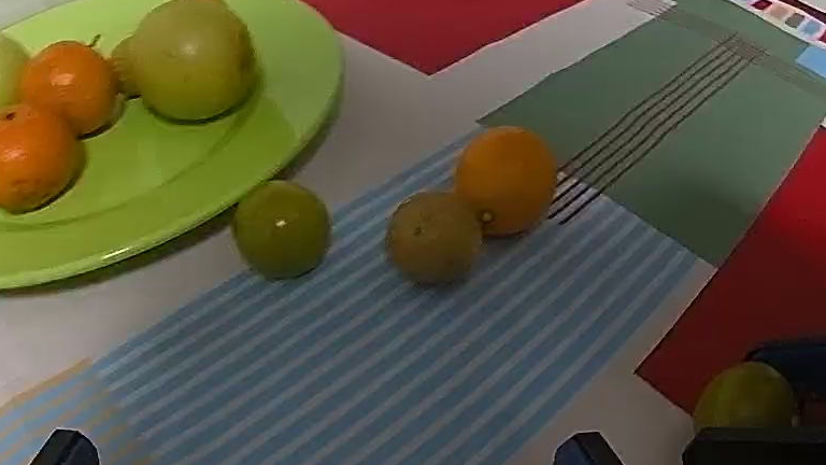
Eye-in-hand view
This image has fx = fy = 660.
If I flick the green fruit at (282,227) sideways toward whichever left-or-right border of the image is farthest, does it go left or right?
Right
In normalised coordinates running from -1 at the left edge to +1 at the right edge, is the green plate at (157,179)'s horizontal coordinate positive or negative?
Negative
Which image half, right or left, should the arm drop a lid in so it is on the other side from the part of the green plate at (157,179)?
Right
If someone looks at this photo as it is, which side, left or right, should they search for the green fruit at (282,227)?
Left
